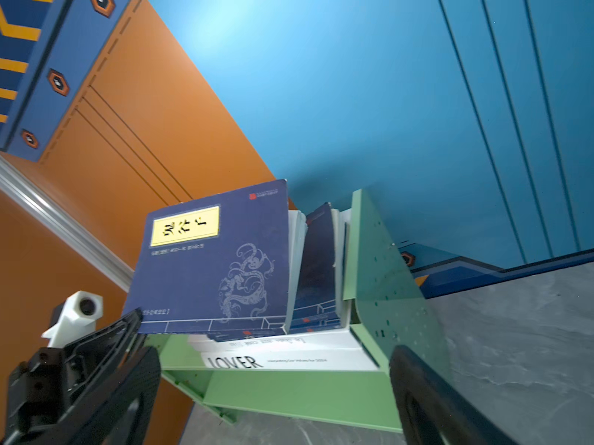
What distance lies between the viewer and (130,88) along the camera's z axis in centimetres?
43.2

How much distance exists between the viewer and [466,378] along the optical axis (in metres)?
0.461

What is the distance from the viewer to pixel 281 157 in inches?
18.48

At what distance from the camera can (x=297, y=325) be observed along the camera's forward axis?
0.250m

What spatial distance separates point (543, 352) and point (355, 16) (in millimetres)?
550

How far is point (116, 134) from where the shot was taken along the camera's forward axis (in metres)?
0.491

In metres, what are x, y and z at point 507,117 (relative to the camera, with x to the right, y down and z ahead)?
(0.298, -0.142, 0.387)

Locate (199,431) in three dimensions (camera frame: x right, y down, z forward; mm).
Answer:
(-271, 539, 678)

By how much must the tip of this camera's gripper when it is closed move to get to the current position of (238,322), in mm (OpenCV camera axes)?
(-42, 33, 119)

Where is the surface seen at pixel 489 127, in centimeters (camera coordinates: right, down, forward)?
(28.1, -13.3, 39.7)

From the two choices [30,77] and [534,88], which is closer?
[534,88]

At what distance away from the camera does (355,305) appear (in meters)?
0.229

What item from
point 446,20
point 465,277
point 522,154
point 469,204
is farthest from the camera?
point 465,277

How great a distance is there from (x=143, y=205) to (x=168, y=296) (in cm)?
44.6

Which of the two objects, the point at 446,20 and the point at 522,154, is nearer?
the point at 446,20

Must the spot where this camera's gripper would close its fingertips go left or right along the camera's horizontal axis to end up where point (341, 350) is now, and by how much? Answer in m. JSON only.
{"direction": "right", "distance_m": 0.052}

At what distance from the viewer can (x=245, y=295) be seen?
0.223 meters

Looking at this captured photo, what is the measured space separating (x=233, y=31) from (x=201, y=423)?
88.8 cm

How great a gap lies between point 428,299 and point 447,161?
0.304 m

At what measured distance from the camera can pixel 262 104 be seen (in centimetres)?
41.8

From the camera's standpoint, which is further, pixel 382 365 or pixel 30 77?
pixel 30 77

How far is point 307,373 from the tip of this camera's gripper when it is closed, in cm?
44.3

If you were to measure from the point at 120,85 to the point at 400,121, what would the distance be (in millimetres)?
501

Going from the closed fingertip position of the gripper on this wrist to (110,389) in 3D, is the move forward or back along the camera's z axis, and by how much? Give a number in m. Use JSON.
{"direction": "back", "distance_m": 0.028}

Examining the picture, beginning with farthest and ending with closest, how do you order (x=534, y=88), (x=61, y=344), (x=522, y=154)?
1. (x=522, y=154)
2. (x=534, y=88)
3. (x=61, y=344)

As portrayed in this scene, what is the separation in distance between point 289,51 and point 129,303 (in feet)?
1.255

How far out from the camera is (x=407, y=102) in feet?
1.285
